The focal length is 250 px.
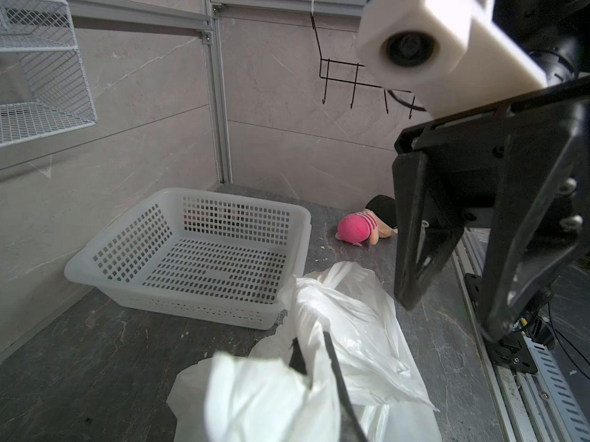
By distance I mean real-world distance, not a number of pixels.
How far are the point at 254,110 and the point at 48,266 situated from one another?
1.871 ft

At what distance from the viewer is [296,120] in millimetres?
730

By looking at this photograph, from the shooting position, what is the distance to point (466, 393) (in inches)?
14.39

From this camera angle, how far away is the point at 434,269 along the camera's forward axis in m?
0.139

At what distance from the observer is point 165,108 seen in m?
0.627

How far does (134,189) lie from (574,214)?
0.697 metres

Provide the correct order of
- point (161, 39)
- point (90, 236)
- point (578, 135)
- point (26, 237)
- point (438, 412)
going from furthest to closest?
point (161, 39) → point (90, 236) → point (26, 237) → point (438, 412) → point (578, 135)

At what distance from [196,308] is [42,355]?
227 millimetres

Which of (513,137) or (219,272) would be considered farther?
(219,272)

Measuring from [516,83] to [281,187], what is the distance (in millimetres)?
775

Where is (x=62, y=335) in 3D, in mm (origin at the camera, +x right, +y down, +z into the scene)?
(-366, 170, 430)

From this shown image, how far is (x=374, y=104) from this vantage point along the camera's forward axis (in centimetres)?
64.3

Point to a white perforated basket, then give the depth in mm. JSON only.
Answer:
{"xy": [191, 249], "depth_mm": 585}

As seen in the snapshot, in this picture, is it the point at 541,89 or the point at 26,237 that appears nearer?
the point at 541,89

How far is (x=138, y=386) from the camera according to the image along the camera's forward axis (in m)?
0.373

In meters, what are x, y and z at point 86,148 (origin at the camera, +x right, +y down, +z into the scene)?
(-0.379, -0.125, 0.479)

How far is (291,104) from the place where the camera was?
713mm

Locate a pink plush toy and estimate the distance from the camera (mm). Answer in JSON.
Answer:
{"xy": [354, 228], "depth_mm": 606}

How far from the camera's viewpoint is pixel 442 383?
376 mm
